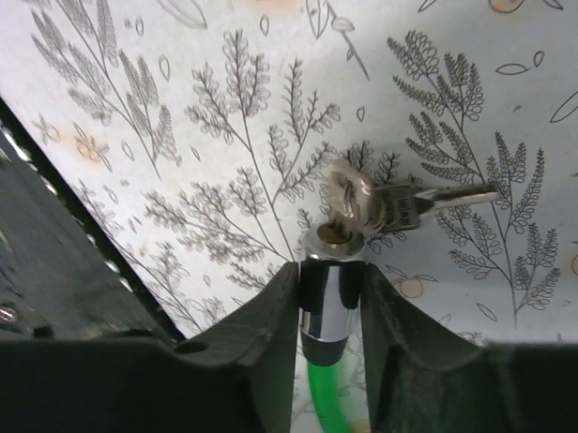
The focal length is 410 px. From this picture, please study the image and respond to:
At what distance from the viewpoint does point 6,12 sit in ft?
0.46

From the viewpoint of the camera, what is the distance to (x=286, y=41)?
118 mm

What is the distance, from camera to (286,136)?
0.438 ft

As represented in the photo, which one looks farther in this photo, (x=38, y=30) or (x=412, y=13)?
(x=38, y=30)

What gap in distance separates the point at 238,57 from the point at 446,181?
0.07 m

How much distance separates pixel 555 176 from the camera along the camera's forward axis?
11.4 cm

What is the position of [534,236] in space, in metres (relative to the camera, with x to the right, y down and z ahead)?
(0.081, 0.007, 0.125)

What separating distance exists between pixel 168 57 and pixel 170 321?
12.3 cm

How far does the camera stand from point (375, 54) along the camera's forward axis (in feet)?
0.37

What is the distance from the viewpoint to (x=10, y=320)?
22.6 cm

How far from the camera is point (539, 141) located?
0.362 ft

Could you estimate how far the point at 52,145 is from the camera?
164 millimetres

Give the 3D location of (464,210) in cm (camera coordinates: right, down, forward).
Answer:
(5.8, -0.2, 12.7)

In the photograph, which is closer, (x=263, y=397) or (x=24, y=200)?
(x=263, y=397)

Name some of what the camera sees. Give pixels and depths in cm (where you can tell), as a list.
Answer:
- chrome lock cylinder (331, 306): 13.6 cm
- key (348, 193): 12.7 cm
- green cable (331, 409)

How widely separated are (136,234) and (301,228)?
72 mm

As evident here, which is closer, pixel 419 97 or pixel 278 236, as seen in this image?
pixel 419 97

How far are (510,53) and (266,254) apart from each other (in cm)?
10.7
